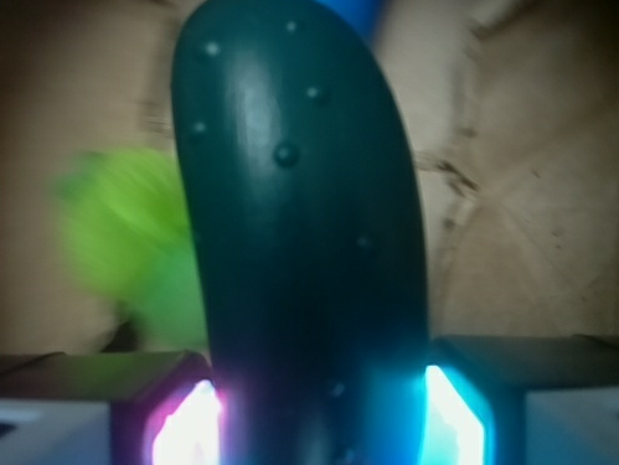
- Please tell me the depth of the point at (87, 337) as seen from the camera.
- about 5.6 in
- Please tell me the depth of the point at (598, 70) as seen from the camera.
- about 4.5 in
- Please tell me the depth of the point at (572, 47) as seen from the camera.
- about 4.5 in
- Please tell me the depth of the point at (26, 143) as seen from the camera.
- about 5.7 in
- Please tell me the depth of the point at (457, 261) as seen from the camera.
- about 4.9 in
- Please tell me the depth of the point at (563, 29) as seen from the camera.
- about 4.4 in
